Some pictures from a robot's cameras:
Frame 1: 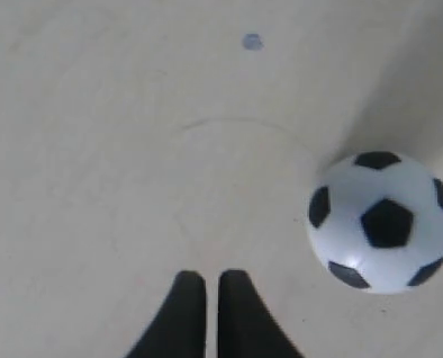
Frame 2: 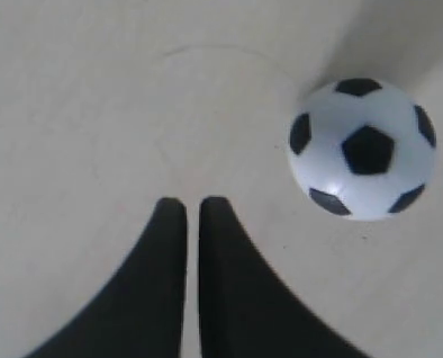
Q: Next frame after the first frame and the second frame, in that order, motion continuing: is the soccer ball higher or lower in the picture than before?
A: higher
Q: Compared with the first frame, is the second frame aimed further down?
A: yes
